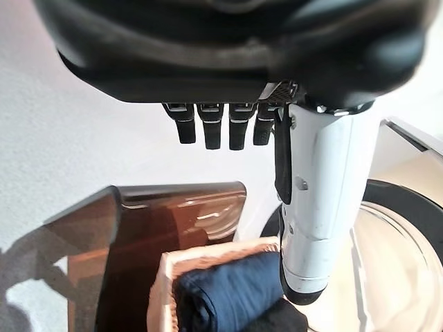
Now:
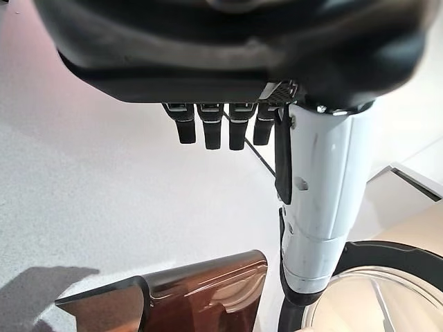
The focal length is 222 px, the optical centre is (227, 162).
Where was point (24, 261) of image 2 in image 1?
[8, 185]
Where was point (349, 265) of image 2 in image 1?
hidden
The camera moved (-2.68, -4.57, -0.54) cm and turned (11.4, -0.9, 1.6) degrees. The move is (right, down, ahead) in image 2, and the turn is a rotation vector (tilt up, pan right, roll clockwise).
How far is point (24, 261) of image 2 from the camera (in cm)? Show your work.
Same point in image 1: (8, 185)
Lens distortion: small
Corrected for the turn = (8, 185) rotated by (-11.4, 0.9, -1.6) degrees = (7, 237)
Parallax in y = 237 − 261 = -24 px
Pixels from centre = 237 − 162 = 75 px
Depth = (focal length × move down − pixels from centre × move ahead) ÷ parallax = (222 × (-4.57) − 75 × (-0.54)) ÷ (-24) = (-1014.54 − (-40.5)) ÷ (-24) = -974.04 ÷ (-24) = 40.6 cm
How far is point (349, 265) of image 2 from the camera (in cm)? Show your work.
Same point in image 1: hidden, so can't triangulate
Estimated depth ≈ 46.4 cm
